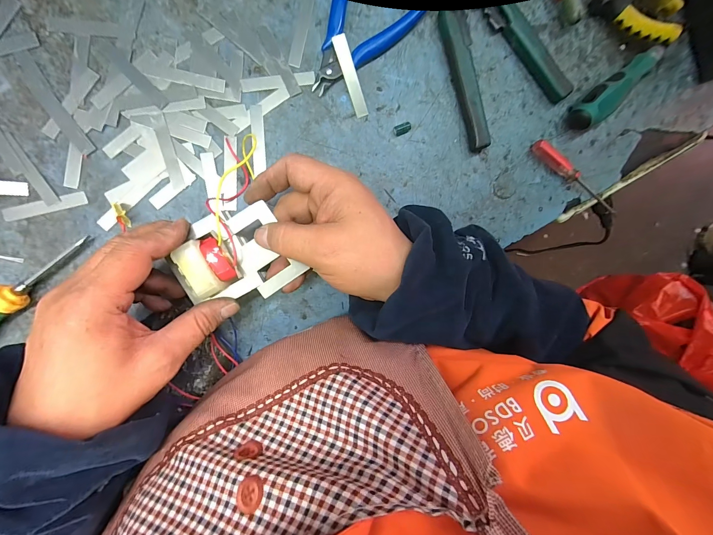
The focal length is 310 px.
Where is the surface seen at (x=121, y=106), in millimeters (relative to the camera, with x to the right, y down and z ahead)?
(-202, -138, 265)

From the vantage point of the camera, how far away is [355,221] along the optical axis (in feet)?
0.676

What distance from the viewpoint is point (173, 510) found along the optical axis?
0.176 m

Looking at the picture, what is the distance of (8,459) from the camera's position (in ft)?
0.511

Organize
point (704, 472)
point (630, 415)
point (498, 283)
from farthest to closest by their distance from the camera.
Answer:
point (498, 283), point (630, 415), point (704, 472)

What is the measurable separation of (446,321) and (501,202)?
0.174 m

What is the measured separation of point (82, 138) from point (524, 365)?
1.267 feet

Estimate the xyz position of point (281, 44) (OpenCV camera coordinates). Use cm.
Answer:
(-6.8, -20.0, 27.7)

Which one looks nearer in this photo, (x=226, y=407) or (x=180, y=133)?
(x=226, y=407)

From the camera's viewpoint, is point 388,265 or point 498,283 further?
point 498,283

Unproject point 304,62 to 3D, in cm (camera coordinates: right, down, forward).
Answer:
(-4.7, -18.6, 28.0)

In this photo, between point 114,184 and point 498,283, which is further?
point 114,184

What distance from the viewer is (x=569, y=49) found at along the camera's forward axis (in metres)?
0.313

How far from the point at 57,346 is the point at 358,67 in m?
0.303

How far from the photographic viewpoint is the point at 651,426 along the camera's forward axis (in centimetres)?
15.1

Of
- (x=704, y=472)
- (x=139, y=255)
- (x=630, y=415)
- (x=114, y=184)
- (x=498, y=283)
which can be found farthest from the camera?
(x=114, y=184)

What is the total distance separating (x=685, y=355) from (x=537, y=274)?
1.645 feet

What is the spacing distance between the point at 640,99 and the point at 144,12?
19.21 inches

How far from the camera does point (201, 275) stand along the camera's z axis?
0.758 feet

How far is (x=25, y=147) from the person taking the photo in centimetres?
26.0

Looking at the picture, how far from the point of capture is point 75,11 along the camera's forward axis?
0.256 metres

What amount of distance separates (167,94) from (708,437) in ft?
1.360

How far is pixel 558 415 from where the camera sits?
0.537 feet
